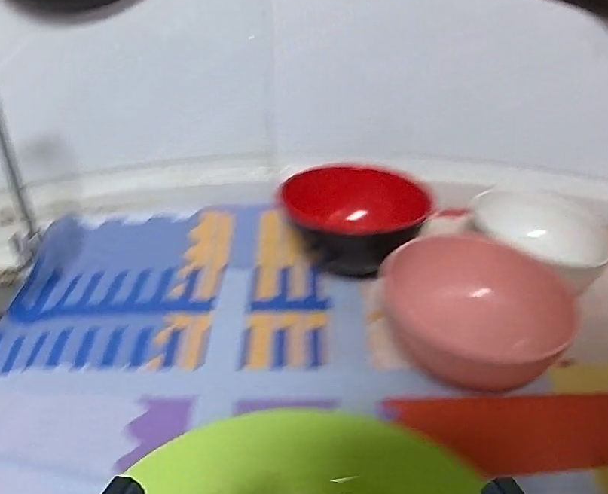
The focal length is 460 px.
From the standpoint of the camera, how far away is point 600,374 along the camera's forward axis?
27.2 cm

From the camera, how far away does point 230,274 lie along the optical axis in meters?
0.374

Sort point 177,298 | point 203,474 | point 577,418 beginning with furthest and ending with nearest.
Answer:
point 177,298 → point 577,418 → point 203,474

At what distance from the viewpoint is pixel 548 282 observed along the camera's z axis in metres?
0.286

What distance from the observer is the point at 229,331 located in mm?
314

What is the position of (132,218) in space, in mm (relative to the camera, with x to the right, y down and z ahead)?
(-170, -35, 441)

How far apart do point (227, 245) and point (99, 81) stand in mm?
206

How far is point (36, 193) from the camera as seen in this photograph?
0.444 m

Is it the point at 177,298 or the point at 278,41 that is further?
the point at 278,41

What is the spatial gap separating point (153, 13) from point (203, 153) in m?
0.150

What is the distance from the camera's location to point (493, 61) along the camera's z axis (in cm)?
39.0

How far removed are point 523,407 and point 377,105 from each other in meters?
0.293

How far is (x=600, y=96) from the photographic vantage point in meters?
0.397

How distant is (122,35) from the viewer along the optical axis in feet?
1.228

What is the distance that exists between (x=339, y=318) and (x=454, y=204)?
201 millimetres

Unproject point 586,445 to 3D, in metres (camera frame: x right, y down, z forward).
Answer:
(0.172, 0.110, 0.222)

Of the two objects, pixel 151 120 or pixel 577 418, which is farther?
pixel 151 120

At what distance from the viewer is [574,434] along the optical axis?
23.0 cm

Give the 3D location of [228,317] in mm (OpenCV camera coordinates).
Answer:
(-54, 50, 328)

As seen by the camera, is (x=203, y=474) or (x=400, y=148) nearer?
(x=203, y=474)

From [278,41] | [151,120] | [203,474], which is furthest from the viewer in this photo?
[151,120]

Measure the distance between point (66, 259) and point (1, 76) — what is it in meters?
0.212

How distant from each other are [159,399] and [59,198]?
29.2 centimetres
